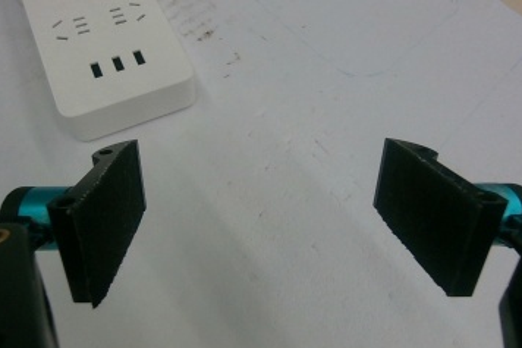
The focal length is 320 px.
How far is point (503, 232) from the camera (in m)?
0.07
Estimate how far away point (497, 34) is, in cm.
29.3
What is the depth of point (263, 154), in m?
0.22
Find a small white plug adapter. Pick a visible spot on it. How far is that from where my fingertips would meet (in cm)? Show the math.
Where the fingertips would meet: pixel (259, 194), depth ≈ 11.2 cm
Small white plug adapter: pixel (119, 69), depth ≈ 20.2 cm
Forward = object depth − fingertip depth = 20.2 − 11.2 = 9.0 cm
Right of the fingertips ≈ -8.2 cm
Down from the fingertips ≈ -7.4 cm
Distance = √(forward² + right² + down²) = √(9.0² + (-8.2)² + (-7.4)²) = 14.2 cm
